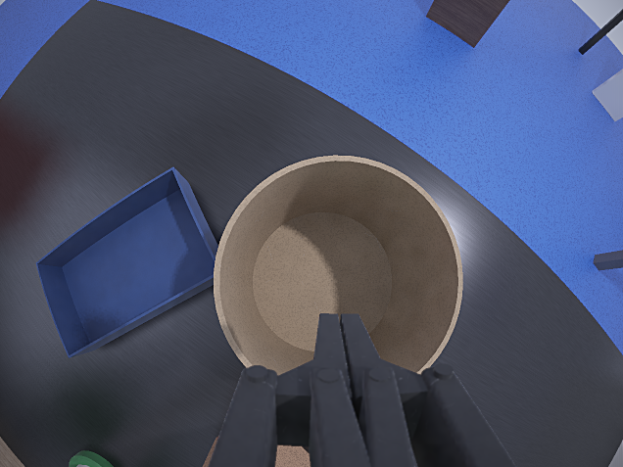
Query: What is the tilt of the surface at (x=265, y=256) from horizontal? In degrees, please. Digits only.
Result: 0
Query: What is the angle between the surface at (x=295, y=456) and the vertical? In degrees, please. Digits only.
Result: 0
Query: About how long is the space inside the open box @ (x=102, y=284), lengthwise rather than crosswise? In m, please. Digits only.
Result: 0.205
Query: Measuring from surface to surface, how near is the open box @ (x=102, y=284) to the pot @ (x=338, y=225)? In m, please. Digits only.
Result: 0.015
